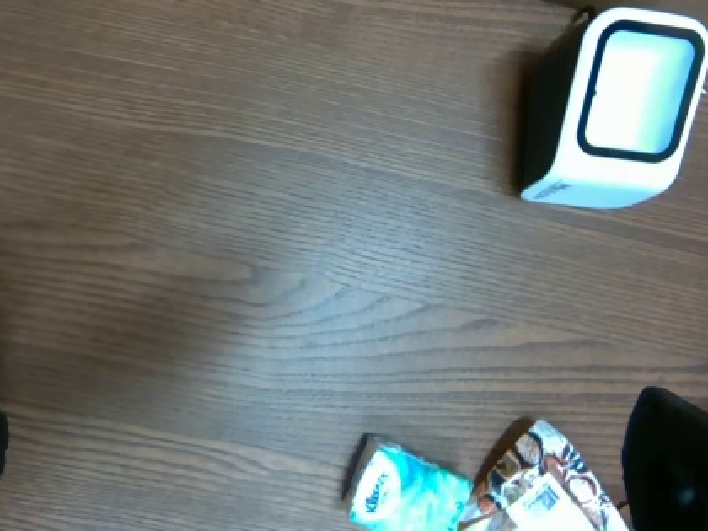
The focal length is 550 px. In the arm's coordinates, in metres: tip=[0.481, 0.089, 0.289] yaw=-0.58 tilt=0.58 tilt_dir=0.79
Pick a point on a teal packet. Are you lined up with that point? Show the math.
Teal packet: at (407, 496)
Where the gripper would land: (227, 322)
Gap right in the image ≈ 0.118 m
Gap up in the image ≈ -0.113 m
Image right, in the arm's axes = (cos(yaw), sin(yaw)) = (cos(-0.58), sin(-0.58)) = (0.836, -0.548)
Image up, in the arm's axes = (-sin(yaw), cos(yaw)) = (0.548, 0.836)
Move = gap right · image right + gap up · image up = 0.118 · (0.836, -0.548) + (-0.113) · (0.548, 0.836) = (0.037, -0.159) m
Goal = tip + move = (0.481, 0.089) + (0.037, -0.159) = (0.518, -0.070) m
Length of the move = √(0.037² + (-0.159)²) = 0.163 m
Lined up (within 0.02 m)? 0.163 ≥ 0.02, so no
